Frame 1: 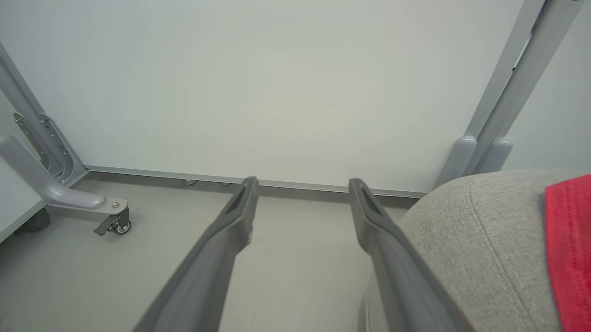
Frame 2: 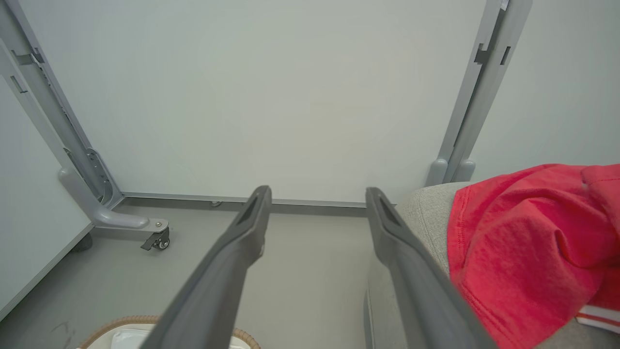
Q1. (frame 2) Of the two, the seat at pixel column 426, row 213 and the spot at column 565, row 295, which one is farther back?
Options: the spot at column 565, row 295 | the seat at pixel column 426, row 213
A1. the seat at pixel column 426, row 213

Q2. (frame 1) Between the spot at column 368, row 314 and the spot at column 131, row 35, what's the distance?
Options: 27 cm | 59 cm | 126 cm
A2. 59 cm

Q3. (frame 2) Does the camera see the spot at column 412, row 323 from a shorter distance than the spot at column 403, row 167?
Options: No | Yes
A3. Yes

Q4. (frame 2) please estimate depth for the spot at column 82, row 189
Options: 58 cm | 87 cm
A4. 58 cm

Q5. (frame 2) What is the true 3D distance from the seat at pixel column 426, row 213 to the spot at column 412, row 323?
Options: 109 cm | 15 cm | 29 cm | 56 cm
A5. 29 cm

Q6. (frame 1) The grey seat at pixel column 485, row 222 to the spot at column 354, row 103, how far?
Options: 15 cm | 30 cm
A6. 30 cm

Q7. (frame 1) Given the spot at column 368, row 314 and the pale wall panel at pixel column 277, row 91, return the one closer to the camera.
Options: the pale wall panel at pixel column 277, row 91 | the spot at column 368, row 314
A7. the spot at column 368, row 314

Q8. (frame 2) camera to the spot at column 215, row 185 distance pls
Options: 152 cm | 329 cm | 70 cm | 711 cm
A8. 70 cm

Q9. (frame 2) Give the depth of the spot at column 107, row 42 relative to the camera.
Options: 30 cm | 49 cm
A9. 49 cm

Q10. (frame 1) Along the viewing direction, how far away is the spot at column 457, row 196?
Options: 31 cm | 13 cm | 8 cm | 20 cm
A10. 20 cm

